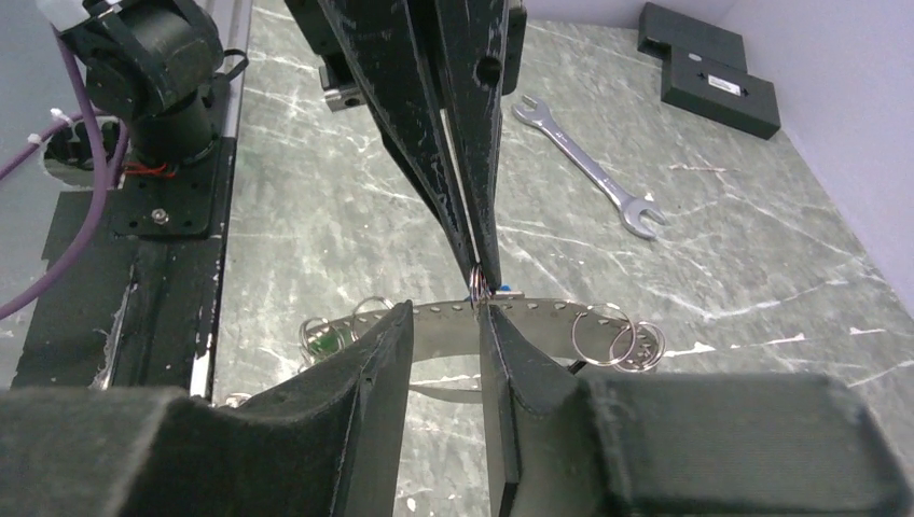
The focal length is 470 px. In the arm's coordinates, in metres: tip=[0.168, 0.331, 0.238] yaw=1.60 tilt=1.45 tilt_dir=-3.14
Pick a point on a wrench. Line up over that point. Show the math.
Wrench: at (633, 205)
Spot straight below the gripper: (395, 451)
Offset right in the picture ≈ 0.235 m
Offset up in the picture ≈ 0.260 m
Picture right, in the arm's axes = (cos(yaw), sin(yaw)) = (cos(1.60), sin(1.60)) = (-0.029, 1.000)
Picture up, in the arm's axes = (-sin(yaw), cos(yaw)) = (-1.000, -0.029)
Move = offset right × picture right + offset up × picture up = 0.235 × (-0.029, 1.000) + 0.260 × (-1.000, -0.029) = (-0.267, 0.227) m
New position = tip + move = (0.168, 0.331) + (-0.267, 0.227) = (-0.099, 0.558) m
Length of the move = √((-0.267)² + 0.227²) = 0.350 m
Lined up before the move (within 0.02 m)? 0.350 ≥ 0.02, so no
